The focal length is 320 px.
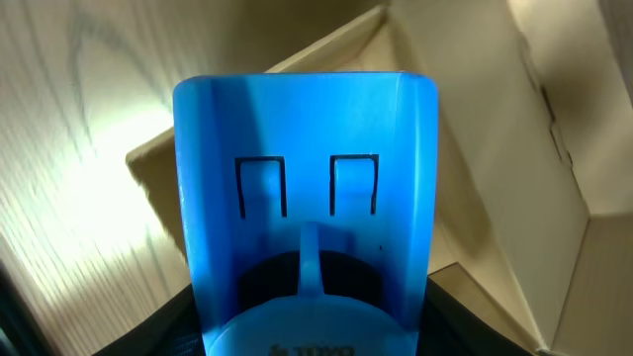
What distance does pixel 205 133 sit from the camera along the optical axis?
6.7 cm

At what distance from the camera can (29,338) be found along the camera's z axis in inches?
11.22

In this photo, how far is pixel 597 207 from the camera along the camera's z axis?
25.1 cm

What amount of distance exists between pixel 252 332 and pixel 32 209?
29.3 centimetres

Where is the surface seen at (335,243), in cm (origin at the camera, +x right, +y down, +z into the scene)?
(0.6, 1.7, 8.0)

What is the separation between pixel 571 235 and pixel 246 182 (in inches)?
9.44

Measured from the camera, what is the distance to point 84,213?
26.2 centimetres

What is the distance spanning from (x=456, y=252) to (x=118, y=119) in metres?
0.283

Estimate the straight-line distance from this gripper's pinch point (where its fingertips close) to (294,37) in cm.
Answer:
19.2

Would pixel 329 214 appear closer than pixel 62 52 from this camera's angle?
Yes

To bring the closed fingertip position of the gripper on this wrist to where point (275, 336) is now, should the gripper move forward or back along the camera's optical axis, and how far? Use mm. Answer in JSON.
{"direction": "back", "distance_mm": 27}

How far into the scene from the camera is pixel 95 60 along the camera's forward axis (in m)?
0.236

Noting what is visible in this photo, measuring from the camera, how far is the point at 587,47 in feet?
0.747

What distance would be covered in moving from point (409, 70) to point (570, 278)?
16.7 cm

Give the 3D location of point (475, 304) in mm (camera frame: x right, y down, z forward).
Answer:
(110, 87, 217)

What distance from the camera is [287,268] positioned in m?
0.079

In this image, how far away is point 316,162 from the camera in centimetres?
7.4

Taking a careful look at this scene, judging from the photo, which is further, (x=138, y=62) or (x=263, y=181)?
(x=138, y=62)

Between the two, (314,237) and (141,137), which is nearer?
(314,237)

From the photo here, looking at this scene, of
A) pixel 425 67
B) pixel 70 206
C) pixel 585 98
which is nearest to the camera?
pixel 425 67

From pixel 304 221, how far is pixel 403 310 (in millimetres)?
30

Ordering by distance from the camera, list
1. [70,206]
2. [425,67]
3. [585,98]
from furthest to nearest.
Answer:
1. [70,206]
2. [585,98]
3. [425,67]

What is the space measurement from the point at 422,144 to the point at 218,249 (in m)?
0.049

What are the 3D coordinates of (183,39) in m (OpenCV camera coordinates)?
(-0.094, -0.100, 0.231)

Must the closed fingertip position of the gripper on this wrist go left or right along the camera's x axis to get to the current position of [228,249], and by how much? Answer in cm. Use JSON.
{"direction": "left", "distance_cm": 2.0}

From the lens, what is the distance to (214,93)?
69 millimetres

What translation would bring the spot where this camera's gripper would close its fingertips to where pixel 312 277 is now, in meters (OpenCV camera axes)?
(0.000, -0.013, -0.026)
